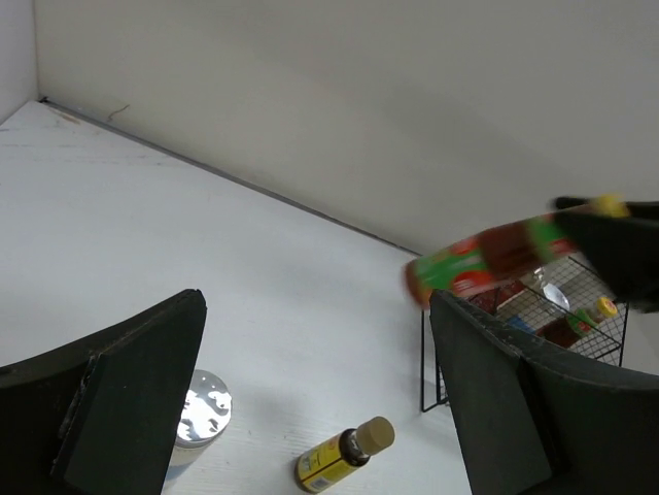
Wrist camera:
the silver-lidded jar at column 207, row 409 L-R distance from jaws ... 8.8 cm left
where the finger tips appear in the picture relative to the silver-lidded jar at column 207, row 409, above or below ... above
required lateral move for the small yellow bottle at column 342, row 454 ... right
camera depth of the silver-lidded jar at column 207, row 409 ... 30.2 cm
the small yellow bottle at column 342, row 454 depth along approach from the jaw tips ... 1.2 cm
